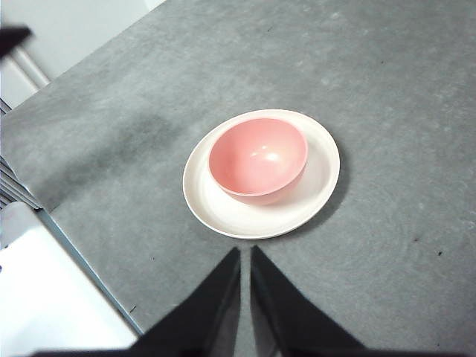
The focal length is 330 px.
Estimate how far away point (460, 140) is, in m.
0.405
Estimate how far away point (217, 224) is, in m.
0.400
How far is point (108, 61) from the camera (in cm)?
71.7
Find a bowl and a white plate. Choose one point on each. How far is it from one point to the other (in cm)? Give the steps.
Bowl: at (256, 159), depth ≈ 43.9 cm
White plate: at (233, 219), depth ≈ 40.6 cm
Offset in the image plane ≈ 8.0 cm
Depth offset = 43.9 - 40.6 = 3.3 cm
Distance = √(offset in the image plane² + depth offset²) = √(8.0² + 3.3²) = 8.7 cm
